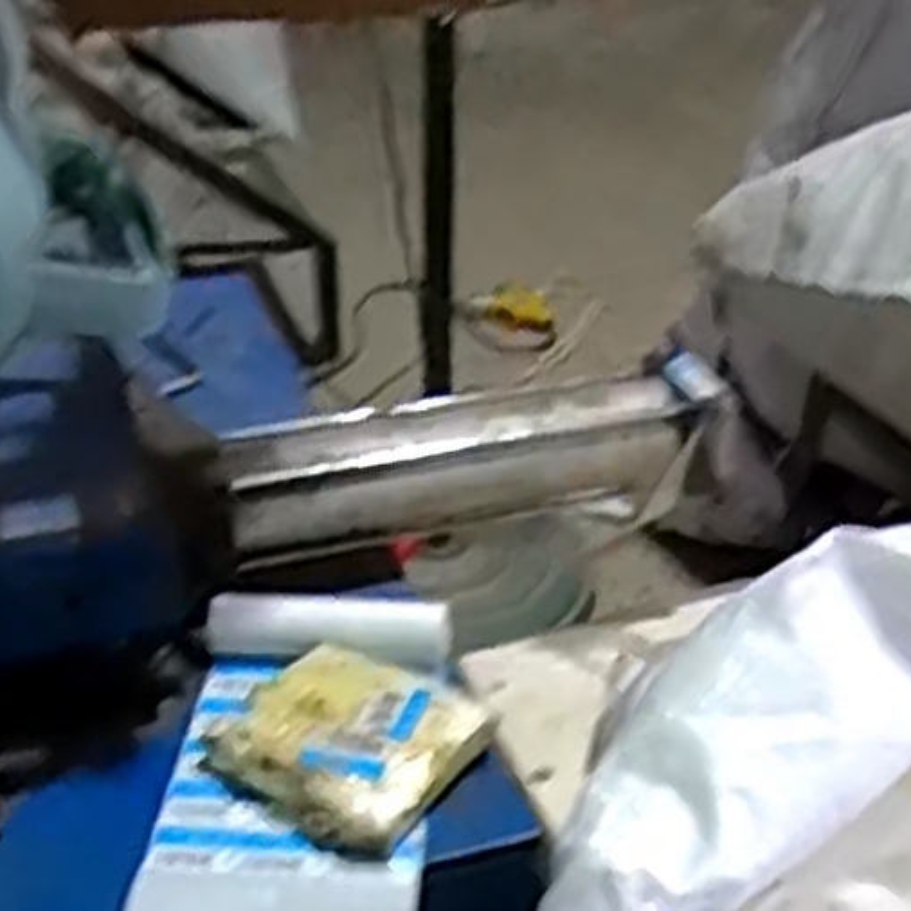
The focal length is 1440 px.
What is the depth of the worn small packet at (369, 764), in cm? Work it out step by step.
Endpoints: (261, 681), (433, 803)
Physical size ≈ 9.1 cm
Apparent size = √((433 - 261)² + (803 - 681)²) = 211 px
Distance = focal length × physical size / apparent size = 1440 × 9.1 / 211 = 62.1 cm
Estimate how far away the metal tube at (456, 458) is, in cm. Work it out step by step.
Endpoints: (227, 490), (694, 413)
Physical size ≈ 24.7 cm
Apparent size = √((694 - 227)² + (490 - 413)²) = 473 px
Distance = focal length × physical size / apparent size = 1440 × 24.7 / 473 = 75.2 cm
